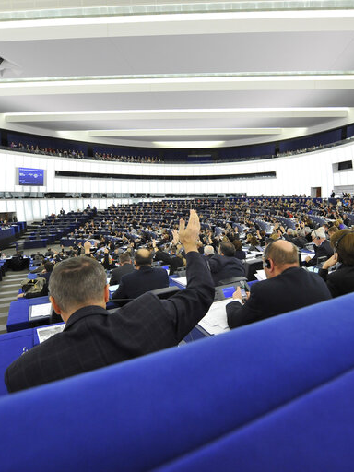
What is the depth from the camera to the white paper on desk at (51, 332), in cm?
238.9
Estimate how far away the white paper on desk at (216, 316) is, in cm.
254.1
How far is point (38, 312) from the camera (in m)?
3.012
